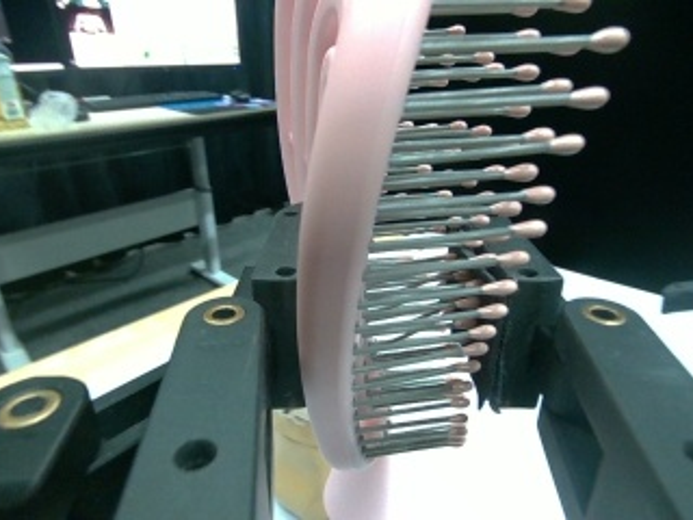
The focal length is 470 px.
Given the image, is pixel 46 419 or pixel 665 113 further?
pixel 665 113

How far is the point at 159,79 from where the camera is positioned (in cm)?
171.3

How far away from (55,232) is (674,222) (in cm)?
171.0

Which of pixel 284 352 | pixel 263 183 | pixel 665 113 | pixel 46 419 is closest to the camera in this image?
pixel 46 419

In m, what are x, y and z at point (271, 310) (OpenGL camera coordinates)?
(-0.013, -0.009, -0.082)

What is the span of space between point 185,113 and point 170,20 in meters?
0.501

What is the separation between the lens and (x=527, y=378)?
0.089m

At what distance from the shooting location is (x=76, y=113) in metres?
1.175

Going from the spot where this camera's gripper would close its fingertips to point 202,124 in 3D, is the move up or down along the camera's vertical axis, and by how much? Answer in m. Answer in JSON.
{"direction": "up", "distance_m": 0.354}

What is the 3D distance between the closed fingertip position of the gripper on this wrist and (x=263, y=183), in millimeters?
2508

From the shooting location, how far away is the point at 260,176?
98.98 inches

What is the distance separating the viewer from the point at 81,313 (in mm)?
1767

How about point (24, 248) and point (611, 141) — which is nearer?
point (611, 141)

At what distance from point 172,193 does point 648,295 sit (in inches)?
67.58

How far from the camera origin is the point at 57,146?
1007mm

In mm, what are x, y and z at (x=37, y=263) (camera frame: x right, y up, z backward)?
(-1012, -11, -1551)

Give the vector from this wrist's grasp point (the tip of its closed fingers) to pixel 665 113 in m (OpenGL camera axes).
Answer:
(0.481, 0.228, -0.599)

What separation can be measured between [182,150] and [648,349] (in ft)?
6.981

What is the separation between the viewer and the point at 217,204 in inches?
94.58

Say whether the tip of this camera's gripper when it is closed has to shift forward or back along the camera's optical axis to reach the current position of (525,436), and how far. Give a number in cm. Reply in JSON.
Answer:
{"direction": "forward", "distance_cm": 22.5}

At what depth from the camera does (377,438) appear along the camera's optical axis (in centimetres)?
9.1

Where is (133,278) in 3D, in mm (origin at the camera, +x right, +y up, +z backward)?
(-913, -79, -2025)

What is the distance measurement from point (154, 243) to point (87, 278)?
1.213 ft

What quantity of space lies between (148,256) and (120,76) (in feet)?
2.873

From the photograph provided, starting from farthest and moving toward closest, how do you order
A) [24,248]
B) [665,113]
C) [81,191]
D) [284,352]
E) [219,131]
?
[81,191] > [24,248] > [219,131] > [665,113] > [284,352]

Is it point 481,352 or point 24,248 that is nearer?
point 481,352

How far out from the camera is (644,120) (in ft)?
2.410
